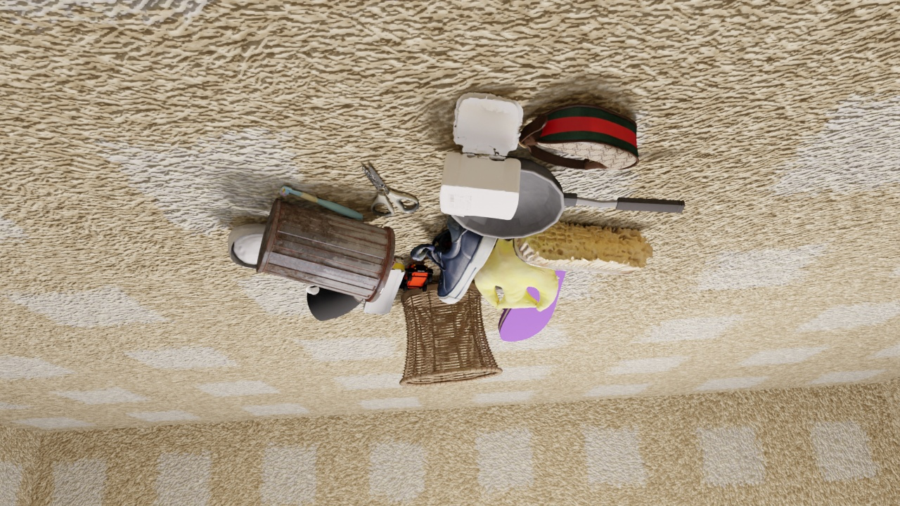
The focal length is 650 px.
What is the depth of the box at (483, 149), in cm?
85.3
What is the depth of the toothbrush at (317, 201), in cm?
104.0
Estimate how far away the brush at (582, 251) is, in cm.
118.4
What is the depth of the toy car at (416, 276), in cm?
131.8
